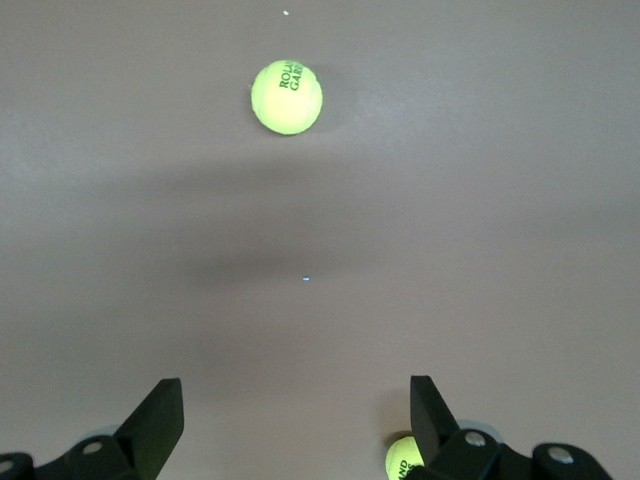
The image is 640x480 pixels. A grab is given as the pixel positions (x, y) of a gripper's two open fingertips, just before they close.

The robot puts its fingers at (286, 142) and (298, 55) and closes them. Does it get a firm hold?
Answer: Yes

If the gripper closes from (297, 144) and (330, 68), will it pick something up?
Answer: No

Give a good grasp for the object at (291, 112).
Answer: [[253, 128], [322, 69]]

